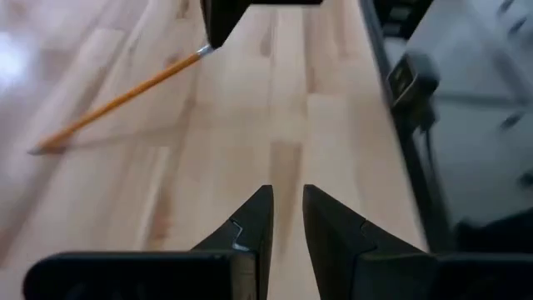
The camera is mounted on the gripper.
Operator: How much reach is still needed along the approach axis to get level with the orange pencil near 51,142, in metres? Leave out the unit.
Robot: 0.142
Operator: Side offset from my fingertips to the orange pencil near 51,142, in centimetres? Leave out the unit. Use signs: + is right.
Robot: -21.5
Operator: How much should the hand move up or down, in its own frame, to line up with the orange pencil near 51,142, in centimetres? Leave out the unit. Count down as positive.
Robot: 2.1
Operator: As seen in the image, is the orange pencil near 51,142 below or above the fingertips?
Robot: above
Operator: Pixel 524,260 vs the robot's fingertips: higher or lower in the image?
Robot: lower
